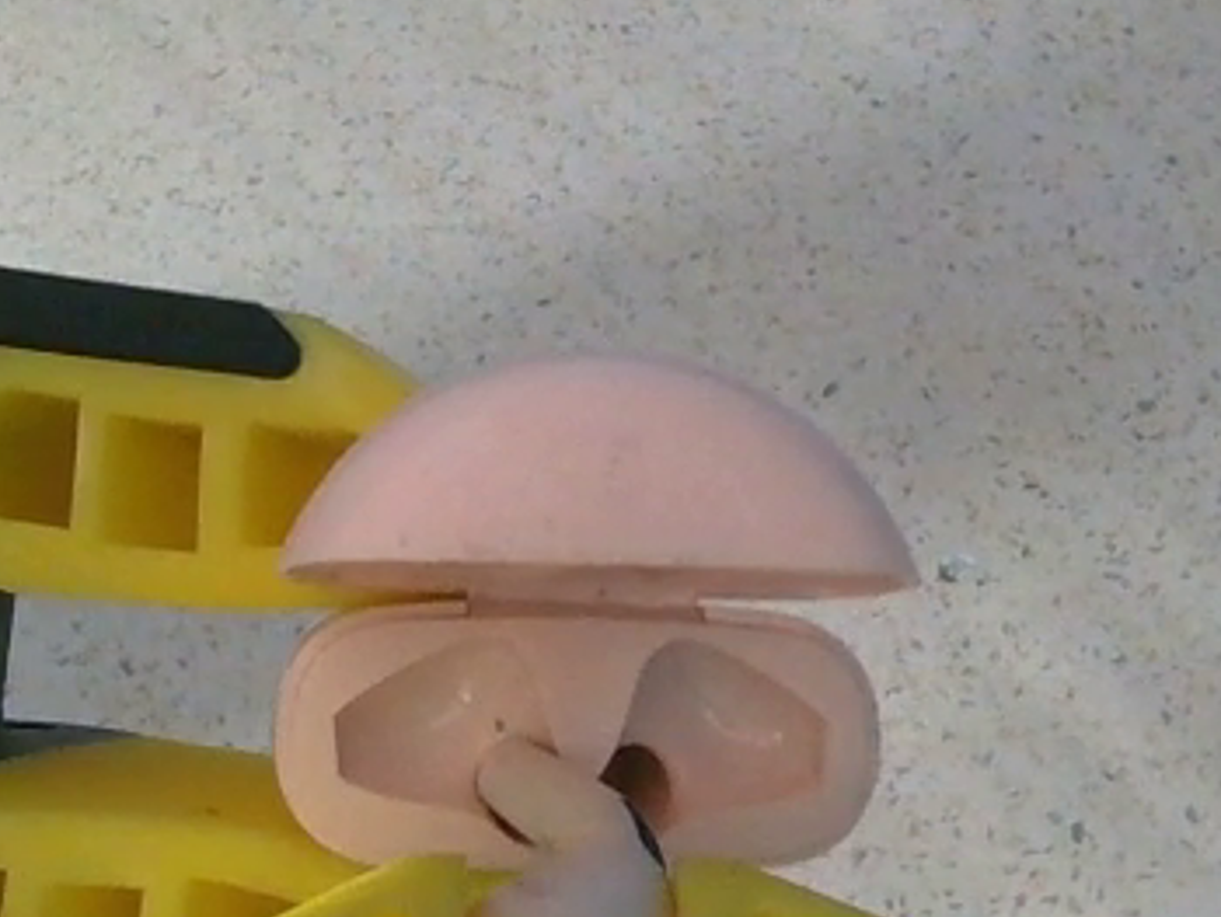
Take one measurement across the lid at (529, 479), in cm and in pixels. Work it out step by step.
Real size ≈ 3.8 cm
Edge pixels: (326, 479), (863, 479)
Apparent size = 863 - 326 = 537 px
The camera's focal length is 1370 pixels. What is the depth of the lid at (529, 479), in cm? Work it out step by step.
Depth = focal length · real size / apparent size = 1370 · 3.8 / 537 = 9.7 cm
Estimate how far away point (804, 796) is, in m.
0.108
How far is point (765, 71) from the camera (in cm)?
45.6
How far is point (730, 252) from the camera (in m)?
0.426
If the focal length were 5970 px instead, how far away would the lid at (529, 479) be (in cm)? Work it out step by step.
Depth = focal length · real size / apparent size = 5970 · 3.8 / 537 = 42.2 cm
